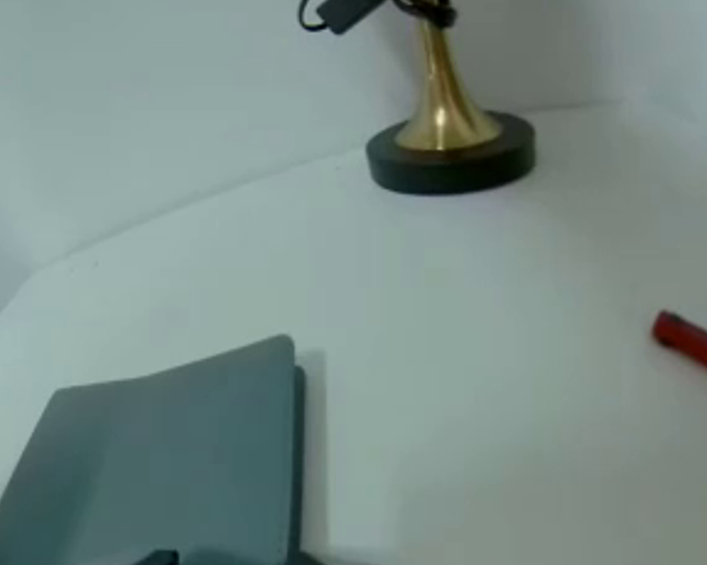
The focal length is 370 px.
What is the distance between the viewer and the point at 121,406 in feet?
0.47

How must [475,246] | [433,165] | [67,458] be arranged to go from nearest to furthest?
[67,458], [475,246], [433,165]

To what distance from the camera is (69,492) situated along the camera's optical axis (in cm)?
10.8

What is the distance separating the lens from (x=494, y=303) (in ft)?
0.60

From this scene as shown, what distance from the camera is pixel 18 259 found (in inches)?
15.74

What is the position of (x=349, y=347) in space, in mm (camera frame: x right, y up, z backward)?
(-1, -30, -174)

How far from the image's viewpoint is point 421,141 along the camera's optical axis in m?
0.29

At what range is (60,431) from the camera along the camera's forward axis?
0.447 ft

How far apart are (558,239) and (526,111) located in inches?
9.79

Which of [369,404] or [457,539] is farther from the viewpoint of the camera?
[369,404]

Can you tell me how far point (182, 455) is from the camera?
0.388 feet

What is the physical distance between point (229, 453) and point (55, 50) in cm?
43.7

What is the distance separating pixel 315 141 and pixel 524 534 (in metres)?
0.38

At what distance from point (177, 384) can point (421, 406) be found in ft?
0.34

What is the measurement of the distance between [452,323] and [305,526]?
0.11m

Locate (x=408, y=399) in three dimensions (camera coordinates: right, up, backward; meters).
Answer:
(0.023, -0.045, -0.146)

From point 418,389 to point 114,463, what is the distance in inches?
5.13

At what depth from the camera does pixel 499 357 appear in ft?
0.51

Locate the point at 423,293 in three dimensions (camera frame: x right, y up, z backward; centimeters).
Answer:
(3.6, -0.5, -19.7)

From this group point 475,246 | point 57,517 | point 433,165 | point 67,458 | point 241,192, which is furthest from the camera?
point 241,192

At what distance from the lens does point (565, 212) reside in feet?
0.78

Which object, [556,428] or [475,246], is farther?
[475,246]

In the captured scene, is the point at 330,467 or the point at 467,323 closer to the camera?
the point at 330,467
